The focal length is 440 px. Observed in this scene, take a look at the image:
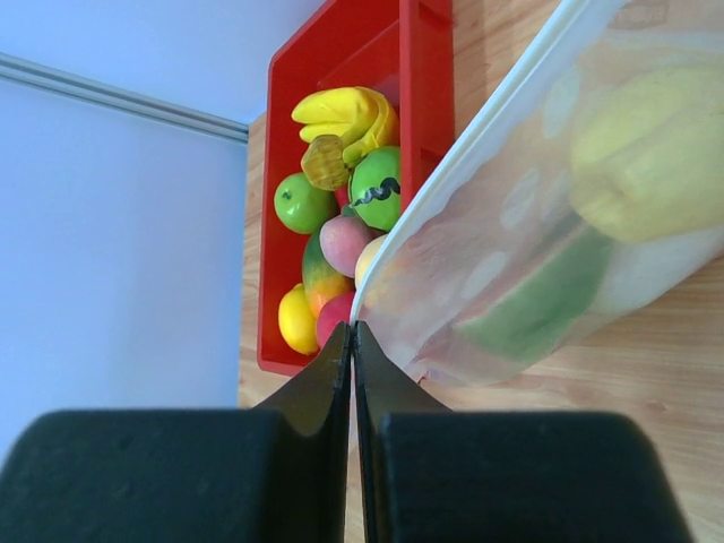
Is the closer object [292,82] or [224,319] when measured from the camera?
[292,82]

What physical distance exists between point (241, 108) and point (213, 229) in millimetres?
240

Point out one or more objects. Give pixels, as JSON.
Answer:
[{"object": "toy food", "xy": [651, 147]}]

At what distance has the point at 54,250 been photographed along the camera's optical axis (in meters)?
0.714

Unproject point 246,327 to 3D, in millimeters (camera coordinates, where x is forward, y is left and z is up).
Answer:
(809, 205, -107)

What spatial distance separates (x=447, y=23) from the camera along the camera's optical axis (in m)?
0.434

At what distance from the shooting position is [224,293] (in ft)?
2.860

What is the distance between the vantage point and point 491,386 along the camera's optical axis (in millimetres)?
377

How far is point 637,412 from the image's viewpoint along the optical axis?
0.286 m

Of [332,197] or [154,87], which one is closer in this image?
[332,197]

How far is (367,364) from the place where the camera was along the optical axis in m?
0.101

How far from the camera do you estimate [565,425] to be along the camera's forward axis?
0.033 meters

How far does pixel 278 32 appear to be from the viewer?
617mm

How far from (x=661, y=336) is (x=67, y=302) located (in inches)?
31.73

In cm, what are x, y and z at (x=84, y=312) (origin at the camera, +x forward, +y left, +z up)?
(73.1, 45.9, -7.3)

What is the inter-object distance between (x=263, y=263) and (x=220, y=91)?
1.248 feet

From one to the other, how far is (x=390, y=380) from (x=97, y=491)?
0.219 feet
